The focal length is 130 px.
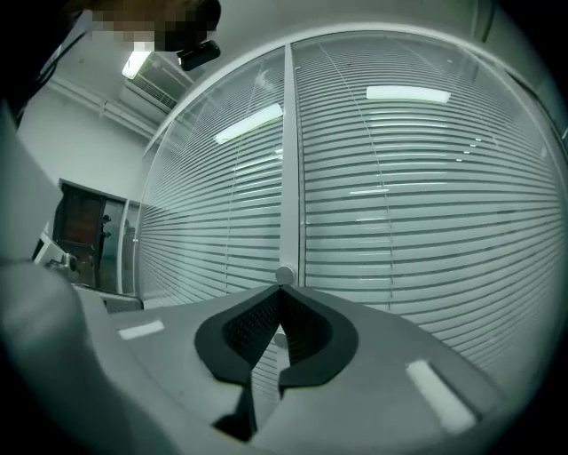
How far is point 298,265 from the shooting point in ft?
0.698

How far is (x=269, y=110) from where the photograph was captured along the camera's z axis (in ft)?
1.150

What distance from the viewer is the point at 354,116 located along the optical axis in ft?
0.795

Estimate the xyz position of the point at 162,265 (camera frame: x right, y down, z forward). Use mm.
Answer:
(-530, 173, 449)

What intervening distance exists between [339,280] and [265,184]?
0.252 m

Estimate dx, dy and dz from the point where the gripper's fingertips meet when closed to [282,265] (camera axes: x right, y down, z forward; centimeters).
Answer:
(0.3, 1.4, 11.5)

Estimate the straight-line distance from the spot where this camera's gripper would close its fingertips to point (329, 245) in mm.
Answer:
150

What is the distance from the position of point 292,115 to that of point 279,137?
2.57 inches

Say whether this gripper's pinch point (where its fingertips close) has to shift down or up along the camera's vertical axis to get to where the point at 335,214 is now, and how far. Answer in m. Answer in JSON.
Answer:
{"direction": "up", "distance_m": 0.072}

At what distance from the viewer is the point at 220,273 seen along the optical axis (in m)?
0.312

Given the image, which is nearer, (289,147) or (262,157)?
(289,147)

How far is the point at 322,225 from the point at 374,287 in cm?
14.1

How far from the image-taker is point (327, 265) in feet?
0.738

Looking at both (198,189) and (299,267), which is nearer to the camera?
(299,267)

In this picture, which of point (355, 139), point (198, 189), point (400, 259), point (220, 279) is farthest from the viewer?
point (198, 189)

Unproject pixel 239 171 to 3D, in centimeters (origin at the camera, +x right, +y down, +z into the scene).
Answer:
(-12.8, -15.1, 34.6)

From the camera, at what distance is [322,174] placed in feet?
0.830

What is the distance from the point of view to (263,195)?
30.0 centimetres

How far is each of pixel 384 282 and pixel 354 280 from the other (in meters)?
0.052

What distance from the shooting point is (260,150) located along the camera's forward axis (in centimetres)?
32.9

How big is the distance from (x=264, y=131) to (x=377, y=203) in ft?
1.126

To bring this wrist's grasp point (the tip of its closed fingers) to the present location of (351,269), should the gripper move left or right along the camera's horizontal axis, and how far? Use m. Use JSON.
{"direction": "right", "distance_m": 0.120}

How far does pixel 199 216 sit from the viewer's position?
15.16 inches

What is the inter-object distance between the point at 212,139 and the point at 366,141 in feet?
1.767

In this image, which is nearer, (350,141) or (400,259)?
(400,259)

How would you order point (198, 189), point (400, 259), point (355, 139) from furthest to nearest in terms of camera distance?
point (198, 189), point (355, 139), point (400, 259)

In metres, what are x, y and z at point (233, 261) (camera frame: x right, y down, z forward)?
(-0.122, 0.087, 0.302)
